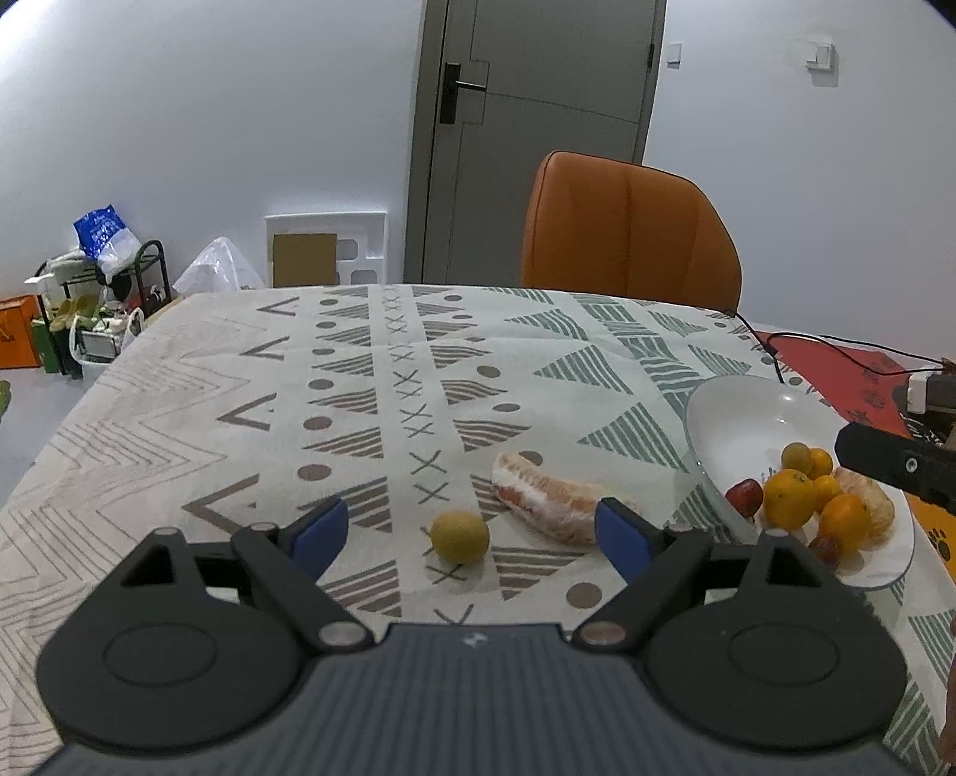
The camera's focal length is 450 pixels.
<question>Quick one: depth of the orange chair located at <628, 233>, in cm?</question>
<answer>~74.9 cm</answer>
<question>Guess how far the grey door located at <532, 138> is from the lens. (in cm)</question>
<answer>~142.8 cm</answer>
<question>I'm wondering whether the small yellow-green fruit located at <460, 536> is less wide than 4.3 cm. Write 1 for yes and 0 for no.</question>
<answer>1</answer>
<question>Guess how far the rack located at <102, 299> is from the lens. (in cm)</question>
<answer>~128.0 cm</answer>
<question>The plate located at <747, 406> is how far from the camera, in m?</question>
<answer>~0.304 m</answer>
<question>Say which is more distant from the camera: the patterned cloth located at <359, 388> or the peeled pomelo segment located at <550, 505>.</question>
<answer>the patterned cloth</answer>
